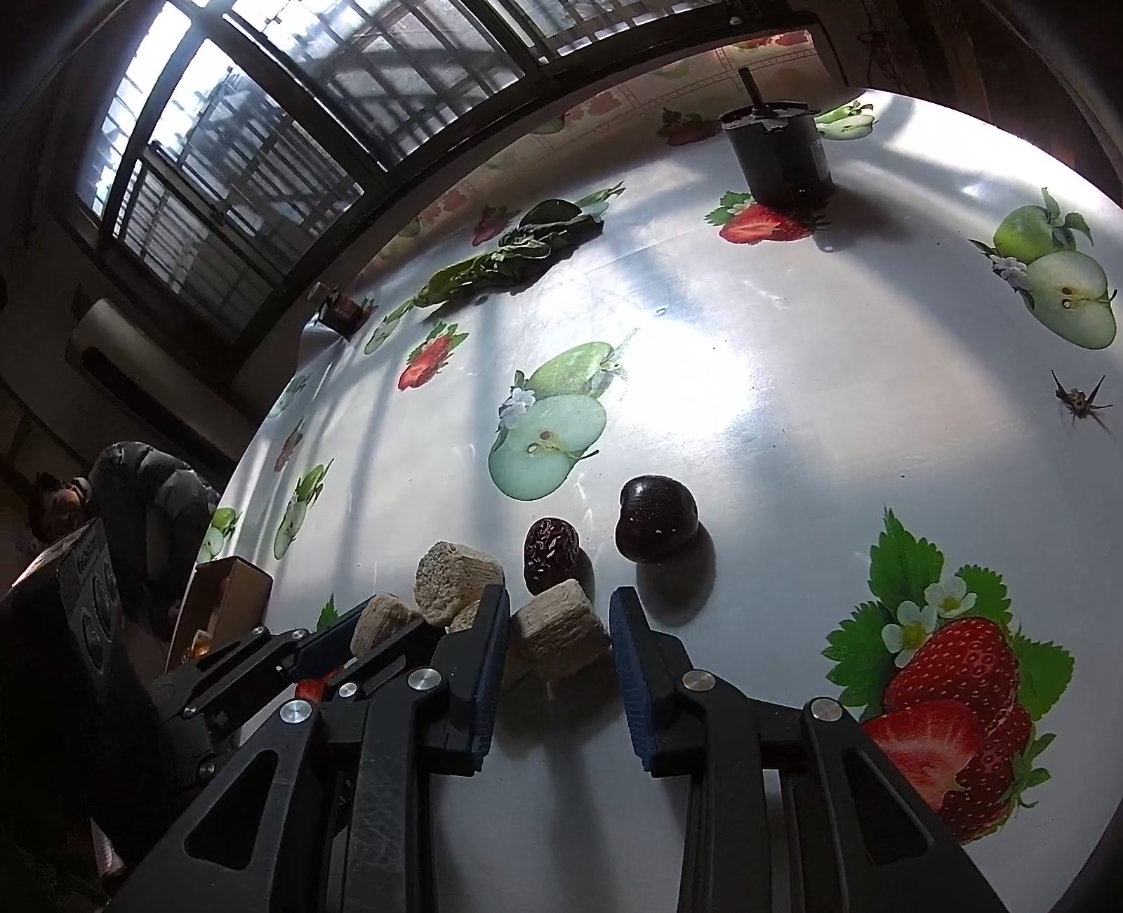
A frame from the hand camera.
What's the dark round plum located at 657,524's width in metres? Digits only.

0.023

